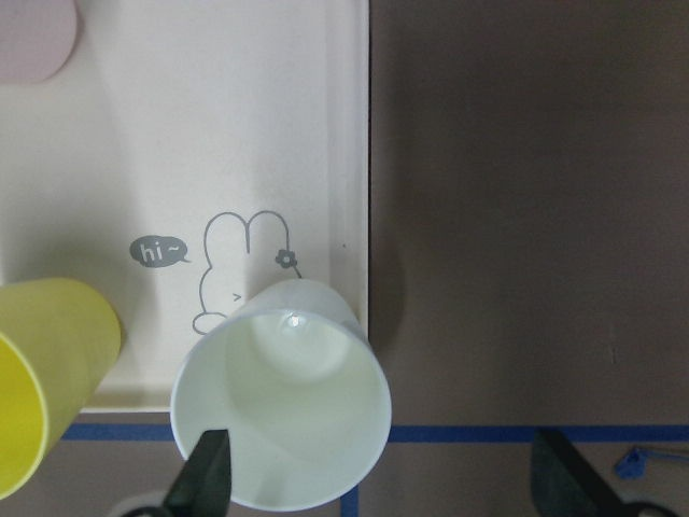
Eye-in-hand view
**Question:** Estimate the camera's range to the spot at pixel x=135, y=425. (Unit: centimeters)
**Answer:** 27.0

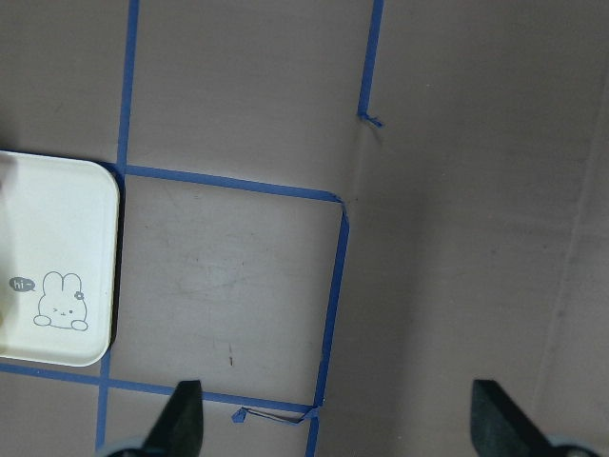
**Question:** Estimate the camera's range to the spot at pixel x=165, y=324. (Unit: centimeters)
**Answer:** 48.3

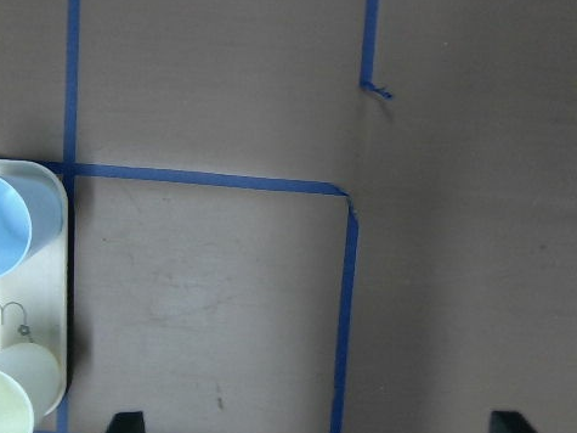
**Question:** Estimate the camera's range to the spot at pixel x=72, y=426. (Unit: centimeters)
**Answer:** 49.3

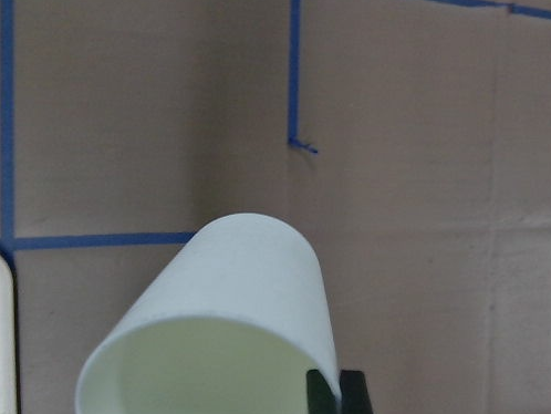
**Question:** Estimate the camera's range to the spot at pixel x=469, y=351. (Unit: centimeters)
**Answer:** 56.3

